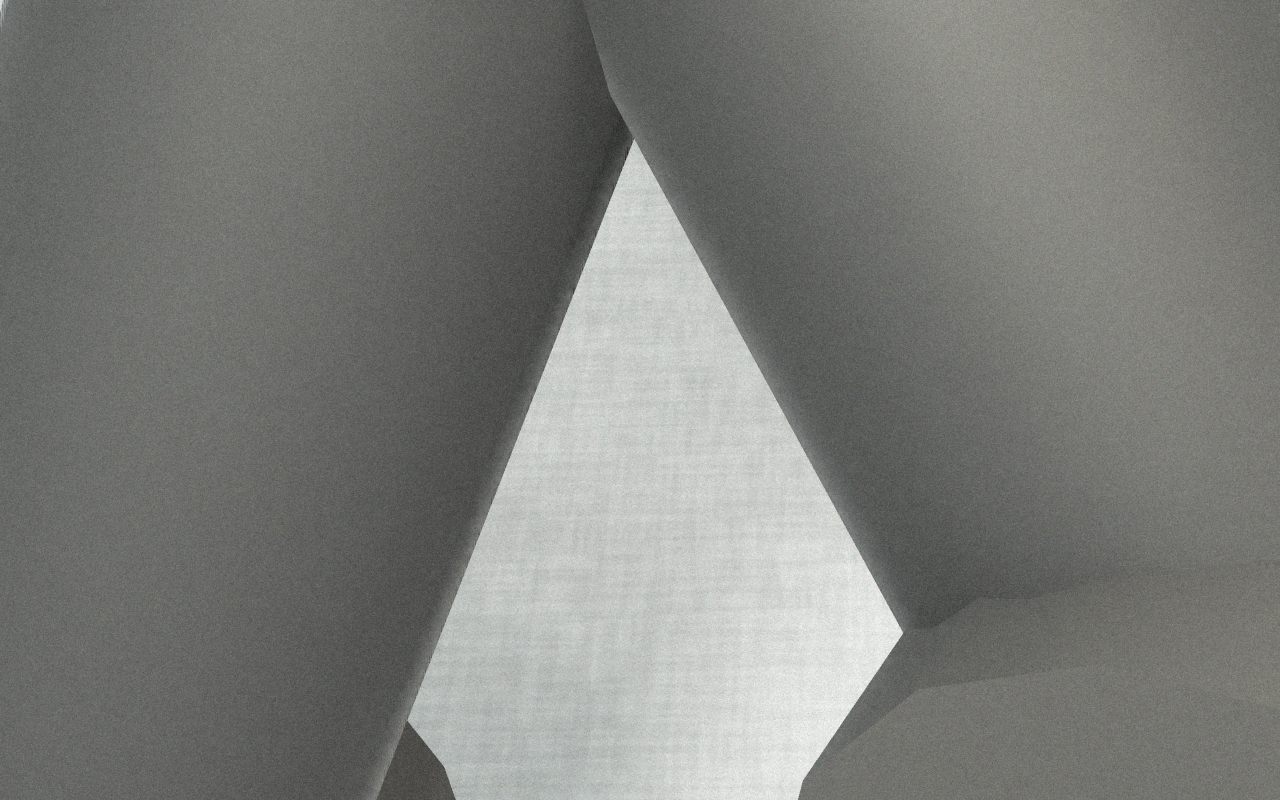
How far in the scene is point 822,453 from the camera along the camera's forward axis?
32.0cm

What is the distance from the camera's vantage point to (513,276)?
32.2cm

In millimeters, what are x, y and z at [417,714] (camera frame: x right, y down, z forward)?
(-52, 73, 658)

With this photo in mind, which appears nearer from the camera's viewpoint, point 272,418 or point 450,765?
point 272,418

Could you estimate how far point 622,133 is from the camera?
1.074ft

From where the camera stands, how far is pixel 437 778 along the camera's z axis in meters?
0.423

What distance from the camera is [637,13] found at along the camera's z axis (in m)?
0.292

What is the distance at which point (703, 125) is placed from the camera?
0.295m

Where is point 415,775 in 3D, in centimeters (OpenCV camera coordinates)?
(-3.3, 5.6, 42.0)

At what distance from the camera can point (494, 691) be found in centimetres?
66.3

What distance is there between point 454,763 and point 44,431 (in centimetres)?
32.8

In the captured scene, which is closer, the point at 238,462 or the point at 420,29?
the point at 420,29

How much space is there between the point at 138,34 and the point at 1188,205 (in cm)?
11.2

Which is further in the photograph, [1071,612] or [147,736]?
[147,736]

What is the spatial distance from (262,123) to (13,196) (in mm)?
37

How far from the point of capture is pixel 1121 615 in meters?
0.291

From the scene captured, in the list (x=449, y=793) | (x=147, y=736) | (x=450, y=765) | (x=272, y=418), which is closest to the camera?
(x=272, y=418)

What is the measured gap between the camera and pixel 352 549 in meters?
0.333

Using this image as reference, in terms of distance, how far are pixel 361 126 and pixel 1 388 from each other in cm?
5.9

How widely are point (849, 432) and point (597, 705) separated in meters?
0.357

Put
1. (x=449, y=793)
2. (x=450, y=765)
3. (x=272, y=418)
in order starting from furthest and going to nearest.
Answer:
(x=450, y=765), (x=449, y=793), (x=272, y=418)

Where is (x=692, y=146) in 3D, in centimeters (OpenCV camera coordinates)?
(0.6, -2.7, 29.8)

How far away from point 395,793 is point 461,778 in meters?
0.223
